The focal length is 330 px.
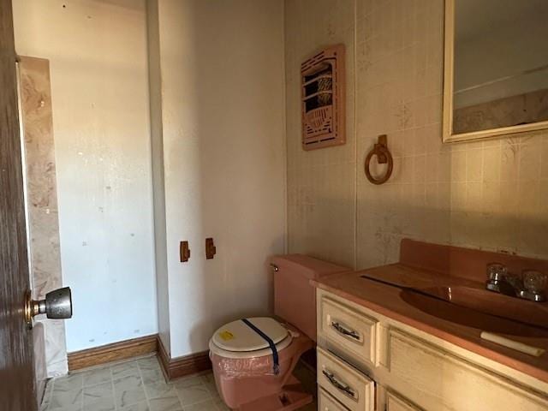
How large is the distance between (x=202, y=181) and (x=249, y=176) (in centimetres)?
32

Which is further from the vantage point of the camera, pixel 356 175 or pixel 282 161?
pixel 282 161

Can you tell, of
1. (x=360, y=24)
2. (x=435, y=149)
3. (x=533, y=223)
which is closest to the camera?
(x=533, y=223)

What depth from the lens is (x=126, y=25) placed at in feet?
6.98

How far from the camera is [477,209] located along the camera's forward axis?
1153 millimetres

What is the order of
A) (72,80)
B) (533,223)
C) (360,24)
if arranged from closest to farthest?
(533,223) < (360,24) < (72,80)

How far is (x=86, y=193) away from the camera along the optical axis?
2.08 meters

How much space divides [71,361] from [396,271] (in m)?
2.05

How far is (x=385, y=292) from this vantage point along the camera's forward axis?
1003 millimetres

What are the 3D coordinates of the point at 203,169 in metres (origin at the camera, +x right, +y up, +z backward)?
(-0.43, 0.22, -2.01)

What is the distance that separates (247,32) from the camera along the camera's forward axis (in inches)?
82.8

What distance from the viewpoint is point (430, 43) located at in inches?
49.8

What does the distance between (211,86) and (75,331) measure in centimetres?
176

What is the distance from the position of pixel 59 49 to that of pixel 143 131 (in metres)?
0.64

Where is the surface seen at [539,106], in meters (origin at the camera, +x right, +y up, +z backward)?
(0.78, 0.29, -0.97)

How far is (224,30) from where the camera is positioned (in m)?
2.04

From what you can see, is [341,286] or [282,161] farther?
[282,161]

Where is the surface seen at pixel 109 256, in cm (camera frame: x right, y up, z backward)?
(-107, -33, -216)

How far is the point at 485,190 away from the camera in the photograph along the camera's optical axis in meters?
1.13

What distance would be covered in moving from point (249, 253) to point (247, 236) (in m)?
0.12

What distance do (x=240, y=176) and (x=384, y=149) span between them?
979 millimetres

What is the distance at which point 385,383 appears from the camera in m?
0.90

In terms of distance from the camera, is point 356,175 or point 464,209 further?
point 356,175
